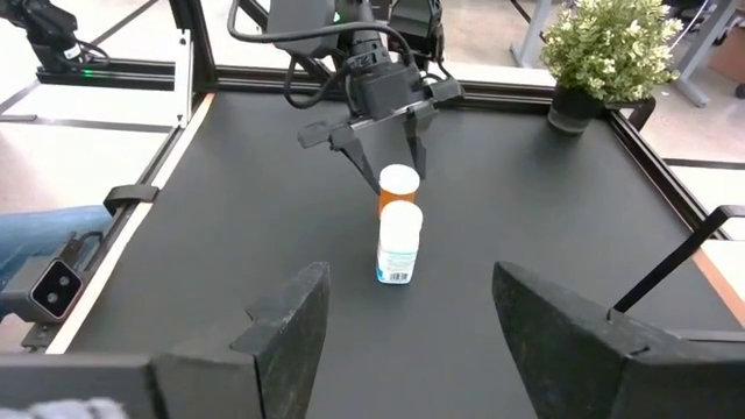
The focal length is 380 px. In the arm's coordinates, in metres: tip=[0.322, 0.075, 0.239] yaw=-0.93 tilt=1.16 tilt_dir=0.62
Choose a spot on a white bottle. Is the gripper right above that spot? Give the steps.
White bottle: at (402, 217)
Where the gripper would land: below the picture
Error right in the picture ≈ 0.022 m
Error up in the picture ≈ 0.189 m
Picture right, in the arm's axes = (cos(yaw), sin(yaw)) = (cos(-0.93), sin(-0.93)) = (0.598, -0.802)
Picture up, in the arm's axes = (-sin(yaw), cos(yaw)) = (0.802, 0.598)
Move = error right × picture right + error up × picture up = 0.022 × (0.598, -0.802) + 0.189 × (0.802, 0.598) = (0.165, 0.095) m
New position = tip + move = (0.322, 0.075) + (0.165, 0.095) = (0.487, 0.170) m
Length of the move = √(0.165² + 0.095²) = 0.190 m
Lined up (within 0.02 m)? 0.190 ≥ 0.02, so no
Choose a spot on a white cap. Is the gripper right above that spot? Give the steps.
White cap: at (399, 176)
Where the gripper would land: below the picture
Error right in the picture ≈ 0.025 m
Error up in the picture ≈ 0.272 m
Picture right, in the arm's axes = (cos(yaw), sin(yaw)) = (cos(-0.93), sin(-0.93)) = (0.598, -0.802)
Picture up, in the arm's axes = (-sin(yaw), cos(yaw)) = (0.802, 0.598)
Move = error right × picture right + error up × picture up = 0.025 × (0.598, -0.802) + 0.272 × (0.802, 0.598) = (0.233, 0.143) m
New position = tip + move = (0.322, 0.075) + (0.233, 0.143) = (0.555, 0.218) m
Length of the move = √(0.233² + 0.143²) = 0.273 m
Lined up (within 0.02 m)? 0.273 ≥ 0.02, so no
